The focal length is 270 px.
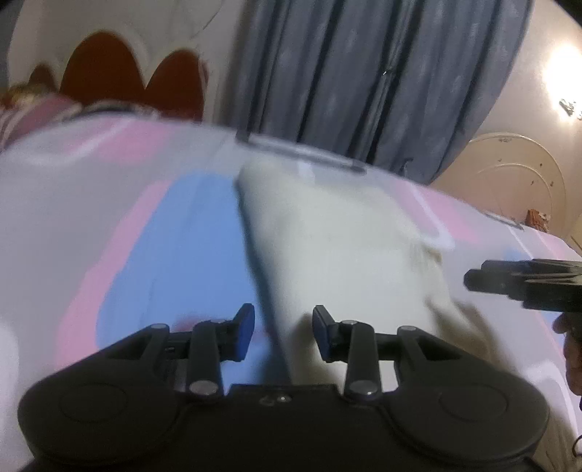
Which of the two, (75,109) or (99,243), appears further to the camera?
(75,109)

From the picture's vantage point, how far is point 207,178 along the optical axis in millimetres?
317

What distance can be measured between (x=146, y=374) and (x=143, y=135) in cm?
42.5

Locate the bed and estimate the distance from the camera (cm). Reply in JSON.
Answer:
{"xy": [109, 203], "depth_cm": 23.5}

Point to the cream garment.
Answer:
[338,247]

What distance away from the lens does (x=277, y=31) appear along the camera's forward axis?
924 mm

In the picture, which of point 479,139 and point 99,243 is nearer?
point 99,243

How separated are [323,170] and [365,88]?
41.10 inches

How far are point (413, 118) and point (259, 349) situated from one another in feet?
4.568

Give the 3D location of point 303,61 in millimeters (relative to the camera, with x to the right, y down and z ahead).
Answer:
(89, -851, 1021)

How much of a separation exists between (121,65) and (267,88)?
0.832 m

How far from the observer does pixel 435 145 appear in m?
1.206

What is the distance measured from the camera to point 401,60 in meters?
1.009

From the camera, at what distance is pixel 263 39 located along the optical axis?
0.967 metres

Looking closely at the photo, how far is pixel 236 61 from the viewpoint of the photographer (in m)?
1.060

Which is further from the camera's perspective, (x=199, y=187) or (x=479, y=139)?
(x=479, y=139)

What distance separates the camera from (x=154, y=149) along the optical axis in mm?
341

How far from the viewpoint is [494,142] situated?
1219 millimetres

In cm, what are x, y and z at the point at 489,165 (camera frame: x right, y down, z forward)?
(131.7, -52.7, 130.9)
